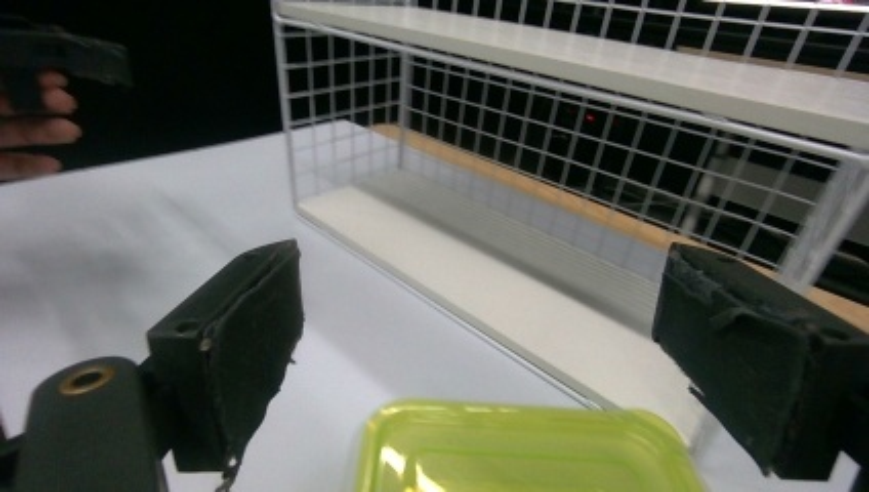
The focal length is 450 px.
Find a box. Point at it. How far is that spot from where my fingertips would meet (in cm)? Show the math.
Where the fingertips would meet: pixel (469, 271), depth ≈ 11.2 cm
Box: pixel (523, 452), depth ≈ 20.7 cm
Forward = object depth − fingertip depth = 20.7 − 11.2 = 9.5 cm
Right of the fingertips ≈ 3.3 cm
Down from the fingertips ≈ 9.0 cm
Total distance = √(forward² + right² + down²) = √(9.5² + 3.3² + 9.0²) = 13.5 cm
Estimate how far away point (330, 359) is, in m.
0.306
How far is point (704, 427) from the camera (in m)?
0.262
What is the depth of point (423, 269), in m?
0.381
